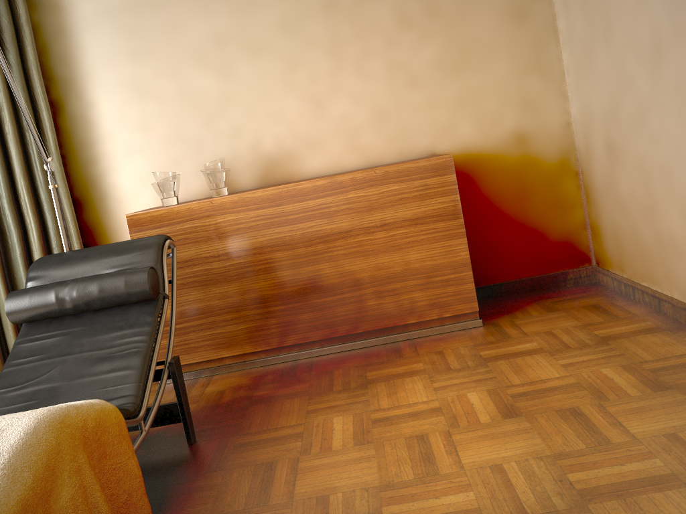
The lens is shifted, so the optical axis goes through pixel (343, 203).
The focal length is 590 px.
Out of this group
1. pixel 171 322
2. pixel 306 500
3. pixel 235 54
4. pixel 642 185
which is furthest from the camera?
pixel 235 54

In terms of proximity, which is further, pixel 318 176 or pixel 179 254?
pixel 318 176

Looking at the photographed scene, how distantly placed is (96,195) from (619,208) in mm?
2852

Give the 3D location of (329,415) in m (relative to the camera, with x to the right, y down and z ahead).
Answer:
(-0.05, 0.83, 2.31)

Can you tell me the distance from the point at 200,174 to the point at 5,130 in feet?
3.29

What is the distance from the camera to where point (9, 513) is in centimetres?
116

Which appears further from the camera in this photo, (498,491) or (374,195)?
(374,195)

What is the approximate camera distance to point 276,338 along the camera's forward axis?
303 centimetres

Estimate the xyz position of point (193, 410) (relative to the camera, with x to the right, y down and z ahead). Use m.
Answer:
(-0.66, 0.92, 2.62)

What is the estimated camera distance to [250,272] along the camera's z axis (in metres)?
3.00

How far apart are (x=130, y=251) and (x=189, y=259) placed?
0.59 m

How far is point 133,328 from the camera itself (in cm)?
220

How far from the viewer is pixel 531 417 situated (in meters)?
2.00

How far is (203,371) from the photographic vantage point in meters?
3.05

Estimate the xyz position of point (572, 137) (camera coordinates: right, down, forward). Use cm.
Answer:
(132, -38, 339)

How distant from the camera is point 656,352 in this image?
2331mm

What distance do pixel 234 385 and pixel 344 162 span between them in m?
1.35

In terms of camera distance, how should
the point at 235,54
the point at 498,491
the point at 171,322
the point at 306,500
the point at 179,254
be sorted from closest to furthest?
the point at 498,491 → the point at 306,500 → the point at 171,322 → the point at 179,254 → the point at 235,54

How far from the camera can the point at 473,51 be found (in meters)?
3.35

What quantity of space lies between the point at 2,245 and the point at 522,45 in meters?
2.99

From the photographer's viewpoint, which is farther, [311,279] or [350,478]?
[311,279]

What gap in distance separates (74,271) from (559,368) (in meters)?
1.98

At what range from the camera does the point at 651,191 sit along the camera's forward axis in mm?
2654
